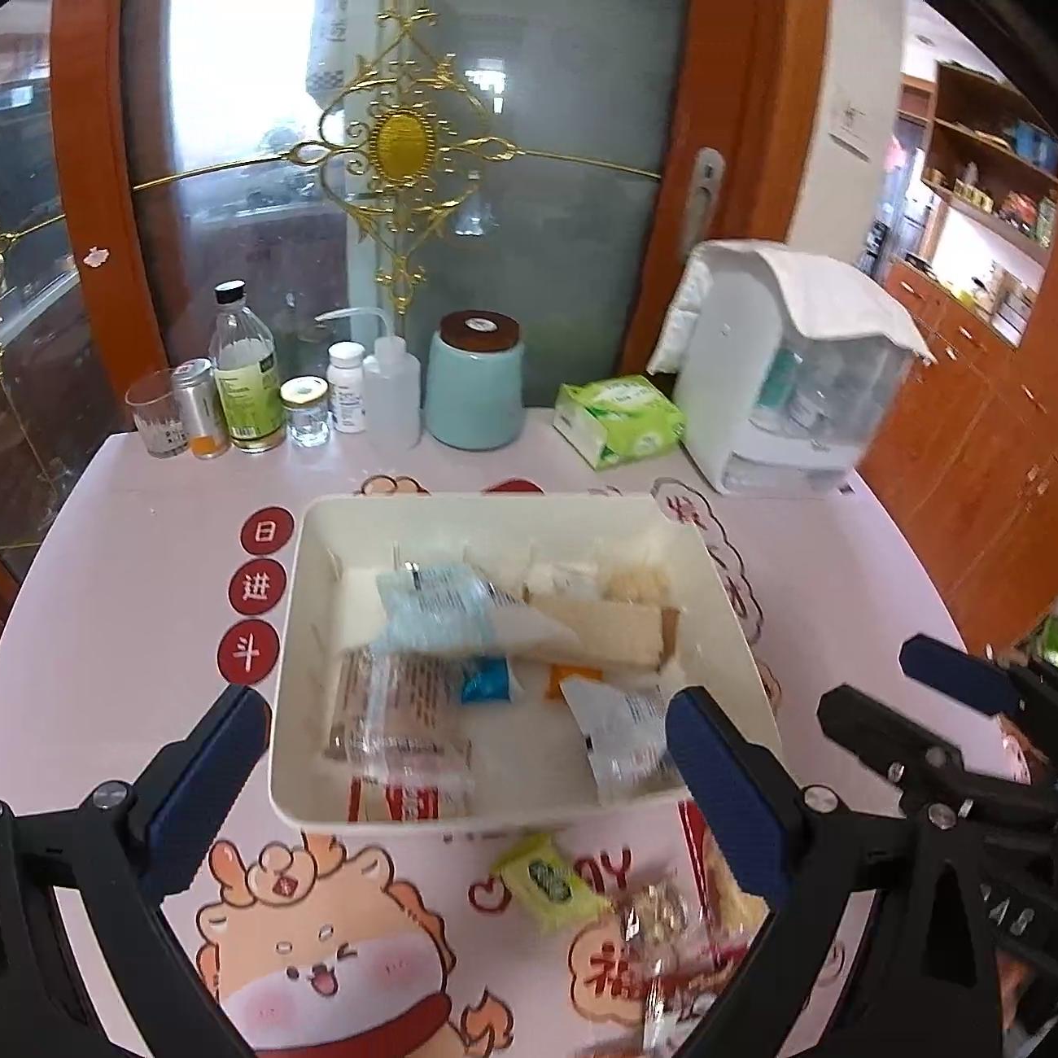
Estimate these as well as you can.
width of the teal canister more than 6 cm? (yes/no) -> yes
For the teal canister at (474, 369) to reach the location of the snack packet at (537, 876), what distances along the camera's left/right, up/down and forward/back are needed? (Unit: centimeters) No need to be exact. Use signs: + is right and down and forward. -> [3, 39, -22]
